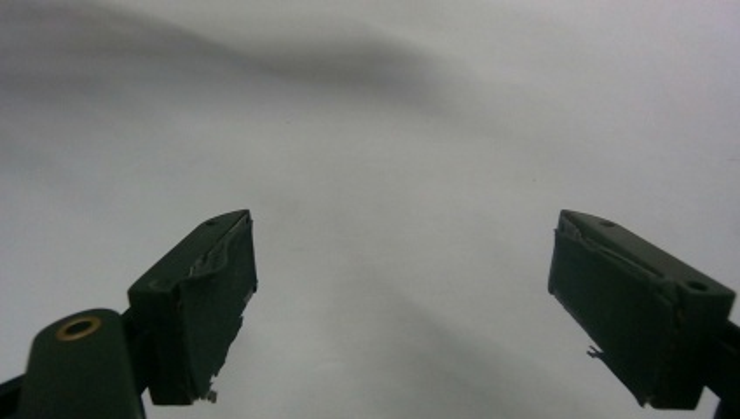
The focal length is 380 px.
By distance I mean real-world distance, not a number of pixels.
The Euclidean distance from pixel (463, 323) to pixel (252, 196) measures 9.4 cm.
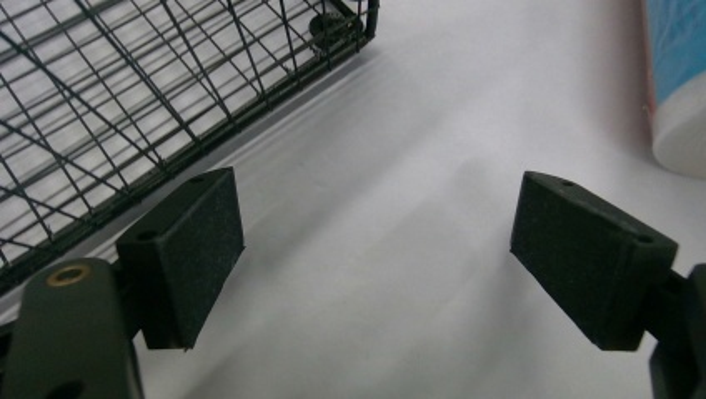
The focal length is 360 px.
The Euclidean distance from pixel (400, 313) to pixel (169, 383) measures 7.0 cm.
